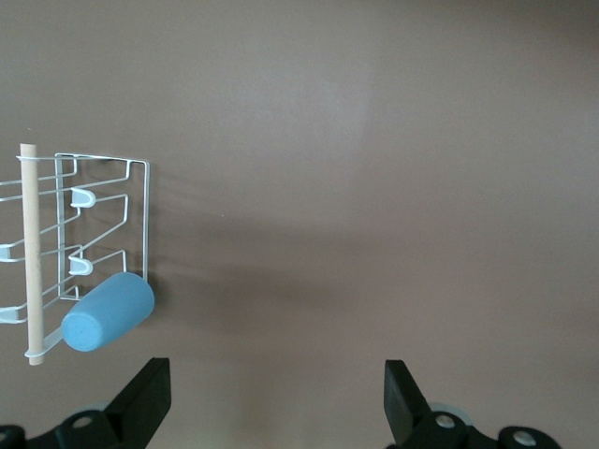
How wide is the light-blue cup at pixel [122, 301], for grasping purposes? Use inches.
2.8 inches
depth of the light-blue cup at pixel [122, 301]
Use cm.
47.8 centimeters
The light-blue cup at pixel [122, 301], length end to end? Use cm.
12.6 centimeters
